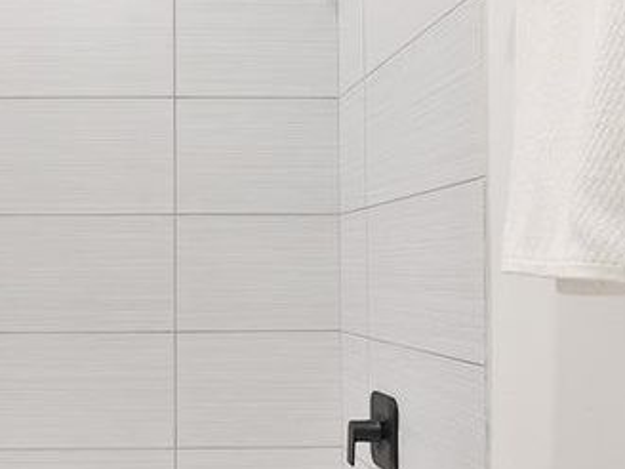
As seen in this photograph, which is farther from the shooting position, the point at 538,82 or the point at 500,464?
the point at 500,464

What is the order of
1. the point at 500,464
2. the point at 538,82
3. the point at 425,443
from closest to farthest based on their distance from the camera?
the point at 538,82, the point at 500,464, the point at 425,443

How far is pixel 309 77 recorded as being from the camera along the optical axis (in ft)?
6.89

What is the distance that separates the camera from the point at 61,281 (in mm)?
1937

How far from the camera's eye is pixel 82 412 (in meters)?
1.94

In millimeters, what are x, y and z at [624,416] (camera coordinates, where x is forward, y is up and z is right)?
(1023, -204, 331)

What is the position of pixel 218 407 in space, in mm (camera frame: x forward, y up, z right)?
(2014, -415, -230)

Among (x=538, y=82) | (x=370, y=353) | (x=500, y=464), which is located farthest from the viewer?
(x=370, y=353)

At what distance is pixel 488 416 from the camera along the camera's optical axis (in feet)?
4.41

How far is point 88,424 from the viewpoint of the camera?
194 cm

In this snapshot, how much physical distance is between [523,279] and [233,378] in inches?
37.1

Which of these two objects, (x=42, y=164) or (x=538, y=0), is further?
(x=42, y=164)

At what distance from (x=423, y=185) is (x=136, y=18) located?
0.85 m

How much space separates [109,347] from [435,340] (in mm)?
808

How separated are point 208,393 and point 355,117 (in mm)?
723

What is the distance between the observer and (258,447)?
2033 mm

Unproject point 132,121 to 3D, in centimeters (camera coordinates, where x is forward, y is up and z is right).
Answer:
(199, 27, -43)

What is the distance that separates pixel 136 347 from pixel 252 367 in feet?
0.93

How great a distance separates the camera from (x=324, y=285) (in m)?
2.09

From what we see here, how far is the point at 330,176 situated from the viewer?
6.89ft

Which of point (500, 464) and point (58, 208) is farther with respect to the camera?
point (58, 208)

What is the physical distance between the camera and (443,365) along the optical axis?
1502 millimetres

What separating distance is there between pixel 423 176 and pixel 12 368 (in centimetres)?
103
